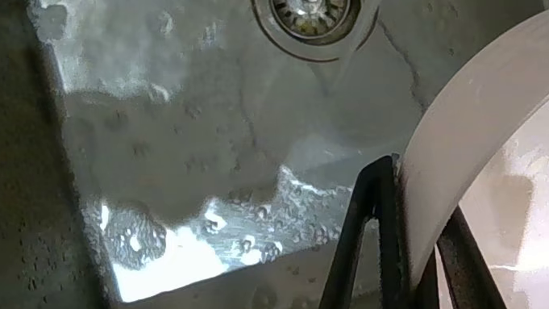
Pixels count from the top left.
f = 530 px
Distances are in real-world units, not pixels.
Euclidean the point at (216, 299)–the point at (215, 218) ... 7.0 cm
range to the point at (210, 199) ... 46.9 cm
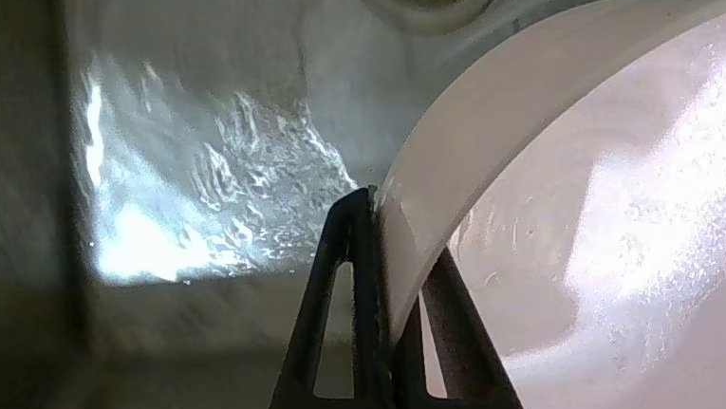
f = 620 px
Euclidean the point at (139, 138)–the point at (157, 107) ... 2.3 cm
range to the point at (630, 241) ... 18.5 cm
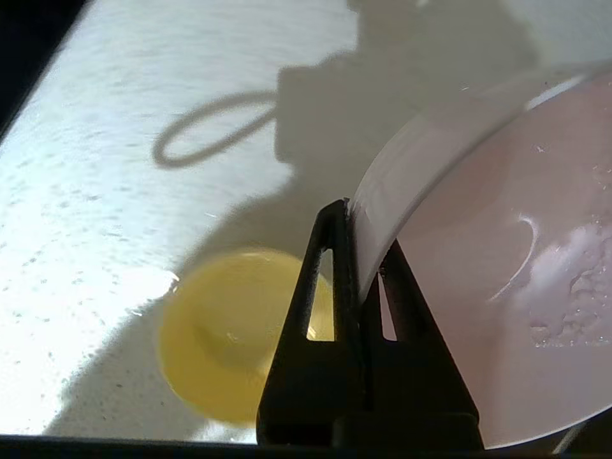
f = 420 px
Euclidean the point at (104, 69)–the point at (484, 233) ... 26.9 cm
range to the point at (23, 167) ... 28.8 cm
